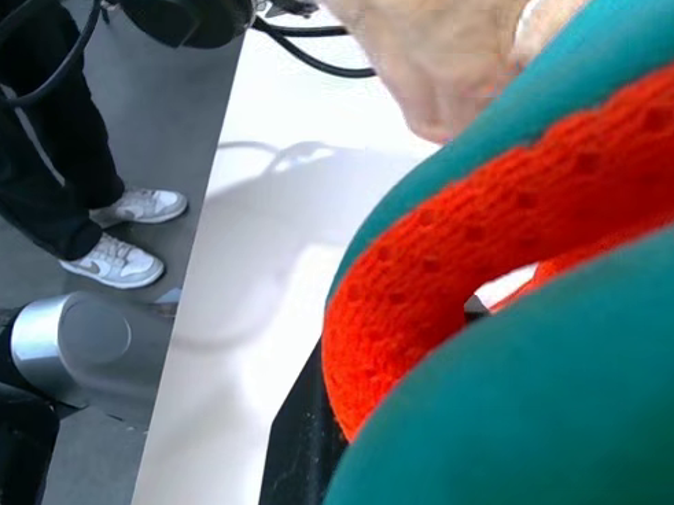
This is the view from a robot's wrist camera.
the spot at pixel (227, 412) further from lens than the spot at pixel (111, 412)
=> No.
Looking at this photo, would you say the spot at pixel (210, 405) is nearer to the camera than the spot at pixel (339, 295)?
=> No.
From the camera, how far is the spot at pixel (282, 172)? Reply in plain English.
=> I'd say 14.5 inches.
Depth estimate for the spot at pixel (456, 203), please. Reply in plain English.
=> 2.1 inches or so.
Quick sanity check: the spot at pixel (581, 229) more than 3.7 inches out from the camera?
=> No.
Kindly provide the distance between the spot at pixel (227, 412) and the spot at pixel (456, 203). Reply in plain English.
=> Roughly 9.4 inches.
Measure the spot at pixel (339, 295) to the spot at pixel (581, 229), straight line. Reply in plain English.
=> 1.0 inches
